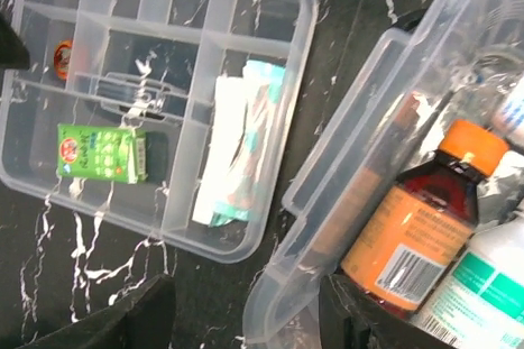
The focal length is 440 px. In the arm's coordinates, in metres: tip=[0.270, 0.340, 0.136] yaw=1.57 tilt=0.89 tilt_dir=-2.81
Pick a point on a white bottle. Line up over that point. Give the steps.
White bottle: pixel (507, 278)
Going straight down, the gripper lands at: (325, 250)
Error right in the image: about 0.091 m
Error up in the image: about -0.005 m
Image right, in the arm's axes = (cos(yaw), sin(yaw)) = (cos(1.57), sin(1.57)) = (0.001, 1.000)
Image up, in the arm's axes = (-sin(yaw), cos(yaw)) = (-1.000, 0.001)
Move = error right * image right + error up * image up = 0.091 * (0.001, 1.000) + (-0.005) * (-1.000, 0.001) = (0.005, 0.091) m
New position = tip + move = (0.270, 0.340) + (0.005, 0.091) = (0.275, 0.431) m
Length of the move = sqrt(0.005^2 + 0.091^2) = 0.091 m
Lined up before the move (within 0.02 m)? 0.091 >= 0.02, so no
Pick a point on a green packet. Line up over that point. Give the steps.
Green packet: pixel (101, 153)
Going straight down, the gripper lands at: (325, 250)
Error right in the image: about -0.139 m
Error up in the image: about 0.060 m
Image right, in the arm's axes = (cos(yaw), sin(yaw)) = (cos(1.57), sin(1.57)) = (0.001, 1.000)
Image up, in the arm's axes = (-sin(yaw), cos(yaw)) = (-1.000, 0.001)
Move = error right * image right + error up * image up = -0.139 * (0.001, 1.000) + 0.060 * (-1.000, 0.001) = (-0.060, -0.139) m
New position = tip + move = (0.270, 0.340) + (-0.060, -0.139) = (0.210, 0.201) m
Length of the move = sqrt((-0.060)^2 + (-0.139)^2) = 0.151 m
Lined up before the move (within 0.02 m)? 0.151 >= 0.02, so no
